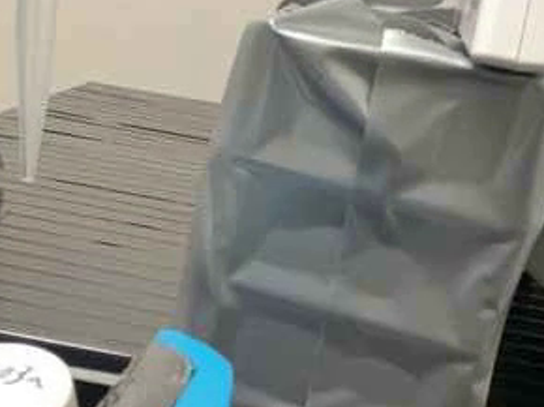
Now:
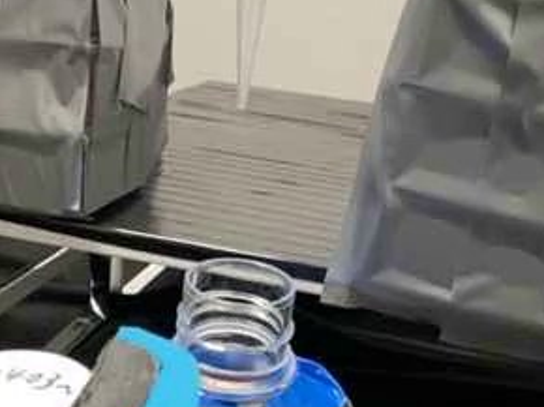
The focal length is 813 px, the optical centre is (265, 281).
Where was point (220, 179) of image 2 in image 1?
[63, 224]
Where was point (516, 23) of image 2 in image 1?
[374, 88]
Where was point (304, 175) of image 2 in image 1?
[169, 215]
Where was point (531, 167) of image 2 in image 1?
[397, 266]
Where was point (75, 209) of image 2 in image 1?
out of view
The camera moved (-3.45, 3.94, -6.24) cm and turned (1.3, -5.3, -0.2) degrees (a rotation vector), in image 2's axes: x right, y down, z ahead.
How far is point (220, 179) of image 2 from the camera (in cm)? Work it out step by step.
Match in image 1: (63, 224)
Lens distortion: small
With the camera's turn undone = (63, 224) rotated by (-1.3, 5.3, 0.2) degrees = (142, 243)
Disparity in x = 142 - 220 = -78 px
Pixels from centre = 142 - 265 = -123 px
Depth = (focal length × move right - pixels from centre × move ahead) / disparity = (813 × (-3.45) - (-123) × (-6.24)) / (-78) = (-2804.85 - 767.52) / (-78) = -3572.37 / (-78) = 45.8 cm
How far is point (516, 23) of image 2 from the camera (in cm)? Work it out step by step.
Match in image 1: (374, 88)
Lens distortion: small
With the camera's turn undone = (374, 88) rotated by (-1.3, 5.3, 0.2) degrees = (452, 105)
Disparity in y = 105 - 23 = 82 px
Pixels from centre = 105 - 281 = -176 px
Depth = (focal length × move down - pixels from centre × move ahead) / disparity = (813 × 3.94 - (-176) × (-6.24)) / 82 = (3203.22 - 1098.24) / 82 = 2104.98 / 82 = 25.7 cm
